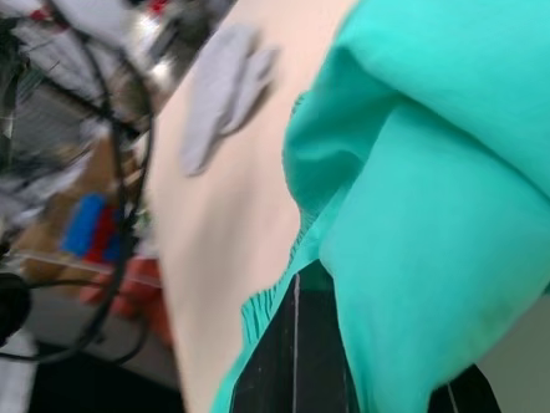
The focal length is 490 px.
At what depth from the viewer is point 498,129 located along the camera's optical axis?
0.058m

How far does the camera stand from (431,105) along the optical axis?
6.4 centimetres

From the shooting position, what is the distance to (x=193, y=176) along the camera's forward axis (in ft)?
1.596

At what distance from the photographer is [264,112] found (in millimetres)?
426

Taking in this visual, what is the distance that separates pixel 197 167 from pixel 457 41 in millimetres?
429

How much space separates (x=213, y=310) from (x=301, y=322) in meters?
0.281

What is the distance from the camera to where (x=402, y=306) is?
59 millimetres

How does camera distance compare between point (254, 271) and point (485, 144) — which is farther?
point (254, 271)

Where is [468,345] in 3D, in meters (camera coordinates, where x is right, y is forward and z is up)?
(0.024, 0.058, -0.017)

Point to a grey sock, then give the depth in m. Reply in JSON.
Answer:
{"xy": [219, 91], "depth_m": 0.506}

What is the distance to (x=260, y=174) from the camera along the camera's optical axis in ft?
1.232

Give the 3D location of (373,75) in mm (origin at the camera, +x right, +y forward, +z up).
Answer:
(15, 71, 19)

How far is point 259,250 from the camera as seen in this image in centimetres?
32.4

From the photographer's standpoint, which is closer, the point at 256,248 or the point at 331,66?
the point at 331,66

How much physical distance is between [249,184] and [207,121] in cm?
14.5

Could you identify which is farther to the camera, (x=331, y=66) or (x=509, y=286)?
(x=331, y=66)

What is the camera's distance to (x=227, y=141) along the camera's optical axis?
460 mm

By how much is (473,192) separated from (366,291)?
1.9 cm
